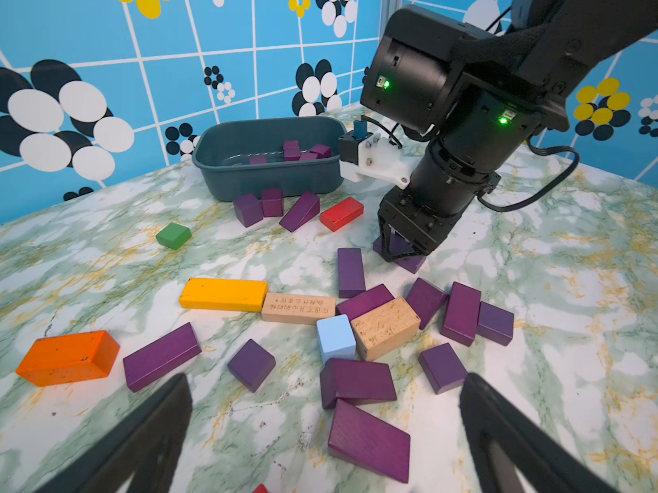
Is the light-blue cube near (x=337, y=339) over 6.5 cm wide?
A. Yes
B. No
B

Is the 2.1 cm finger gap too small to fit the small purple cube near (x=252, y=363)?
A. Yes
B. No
A

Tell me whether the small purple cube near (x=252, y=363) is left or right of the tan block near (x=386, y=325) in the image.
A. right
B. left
B

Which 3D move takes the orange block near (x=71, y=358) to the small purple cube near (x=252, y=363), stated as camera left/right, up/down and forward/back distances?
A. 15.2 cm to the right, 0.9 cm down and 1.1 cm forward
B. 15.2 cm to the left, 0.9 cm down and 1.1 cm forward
A

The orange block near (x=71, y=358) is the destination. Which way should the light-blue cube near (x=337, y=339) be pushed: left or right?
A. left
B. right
A

